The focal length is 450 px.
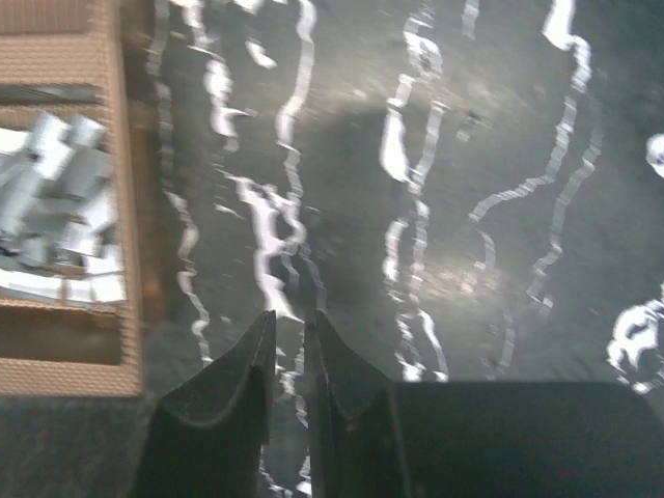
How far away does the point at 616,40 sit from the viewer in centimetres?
16.9

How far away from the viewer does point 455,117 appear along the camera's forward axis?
0.579ft

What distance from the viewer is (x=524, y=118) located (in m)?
0.176

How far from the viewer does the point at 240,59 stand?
173 mm

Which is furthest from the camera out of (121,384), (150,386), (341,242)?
(150,386)

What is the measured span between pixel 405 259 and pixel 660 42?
11.8 cm

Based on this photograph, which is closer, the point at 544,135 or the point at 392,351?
the point at 544,135

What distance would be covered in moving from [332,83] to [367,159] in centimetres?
3.2

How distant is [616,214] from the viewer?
7.23 inches

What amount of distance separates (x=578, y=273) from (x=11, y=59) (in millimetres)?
218

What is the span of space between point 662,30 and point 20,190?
24.7cm

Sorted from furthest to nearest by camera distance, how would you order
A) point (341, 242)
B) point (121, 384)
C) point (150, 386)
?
point (150, 386) > point (341, 242) > point (121, 384)

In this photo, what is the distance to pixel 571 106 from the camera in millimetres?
174

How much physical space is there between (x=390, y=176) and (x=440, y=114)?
0.030m

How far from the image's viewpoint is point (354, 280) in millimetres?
194

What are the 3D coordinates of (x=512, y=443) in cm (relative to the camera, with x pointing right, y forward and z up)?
(1.5, 3.9, -1.7)

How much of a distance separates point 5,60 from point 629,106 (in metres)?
0.215

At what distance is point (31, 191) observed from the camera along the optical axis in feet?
0.557

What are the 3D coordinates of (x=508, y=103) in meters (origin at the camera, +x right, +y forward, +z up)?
(0.066, 0.175, 0.055)

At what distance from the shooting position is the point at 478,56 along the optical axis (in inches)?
6.74

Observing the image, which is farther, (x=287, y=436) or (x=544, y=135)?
(x=287, y=436)

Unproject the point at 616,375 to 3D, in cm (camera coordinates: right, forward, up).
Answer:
(12.1, 20.1, -5.4)
